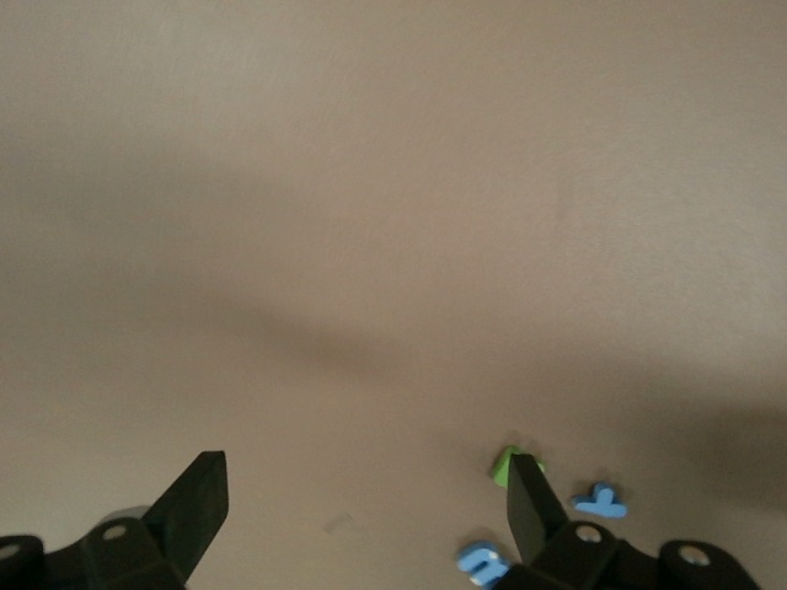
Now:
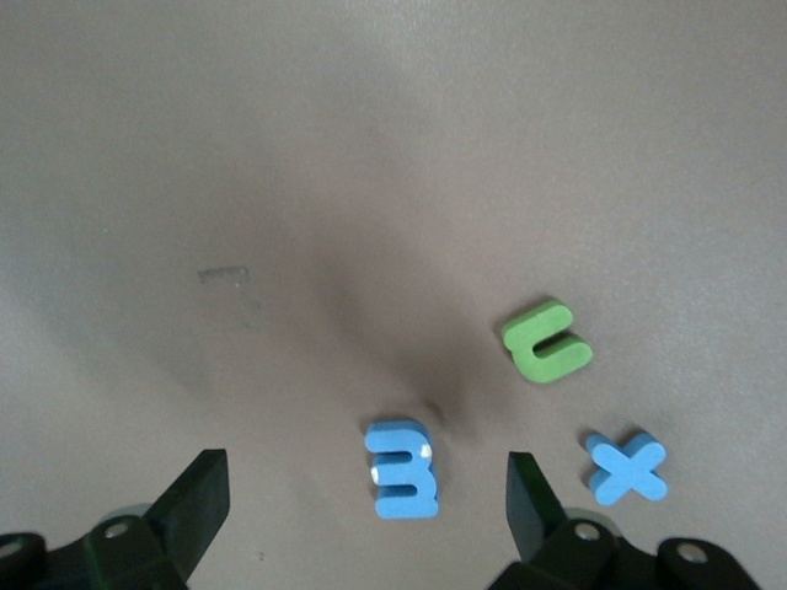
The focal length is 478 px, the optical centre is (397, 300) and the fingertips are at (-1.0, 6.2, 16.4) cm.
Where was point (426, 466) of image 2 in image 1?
[498, 563]
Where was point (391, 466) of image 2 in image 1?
[480, 572]
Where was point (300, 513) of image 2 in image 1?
out of view
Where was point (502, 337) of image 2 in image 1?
[494, 480]
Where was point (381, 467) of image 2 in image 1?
[476, 576]
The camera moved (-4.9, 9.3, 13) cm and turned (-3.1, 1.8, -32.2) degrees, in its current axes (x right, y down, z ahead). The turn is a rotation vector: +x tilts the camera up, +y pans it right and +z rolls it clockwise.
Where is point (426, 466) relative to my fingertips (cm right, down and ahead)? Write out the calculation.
Match in image 1: (498, 563)
Lens distortion: small
Corrected for the turn = (498, 563) rotated by (3.1, -1.8, 32.2) degrees = (337, 540)
Shift in x = 337 - 426 = -89 px
Pixels from centre = 337 - 397 = -60 px
Depth = (focal length * move right - pixels from centre * move ahead) / shift = (478 * (-4.9) - (-60) * 13) / (-89) = (-2342.2 - (-780)) / (-89) = -1562.2 / (-89) = 17.6 cm
Right of the camera = (x - centre x) * depth / focal length = (426 - 397) * 17.6 / 478 = 1.1 cm
Down from the camera = (y - centre y) * depth / focal length = (466 - 300) * 17.6 / 478 = 6.1 cm
Offset = (right, down, depth) - fingertips = (1.1, 6.1, 17.6) - (-1.0, 6.2, 16.4) = (2.1, -0.1, 1.2) cm
Between the fingers? maybe
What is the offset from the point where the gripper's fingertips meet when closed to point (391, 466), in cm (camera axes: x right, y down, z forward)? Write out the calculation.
Match in image 1: (480, 572)
Lens distortion: small
Corrected for the turn = (480, 572) rotated by (3.1, -1.8, 32.2) degrees = (317, 538)
Shift in x = 317 - 391 = -74 px
Pixels from centre = 317 - 397 = -80 px
Depth = (focal length * move right - pixels from centre * move ahead) / shift = (478 * (-4.9) - (-80) * 13) / (-74) = (-2342.2 - (-1040)) / (-74) = -1302.2 / (-74) = 17.6 cm
Right of the camera = (x - centre x) * depth / focal length = (391 - 397) * 17.6 / 478 = -0.2 cm
Down from the camera = (y - centre y) * depth / focal length = (466 - 300) * 17.6 / 478 = 6.1 cm
Offset = (right, down, depth) - fingertips = (-0.2, 6.1, 17.6) - (-1.0, 6.2, 16.4) = (0.8, -0.1, 1.2) cm
Between the fingers? maybe
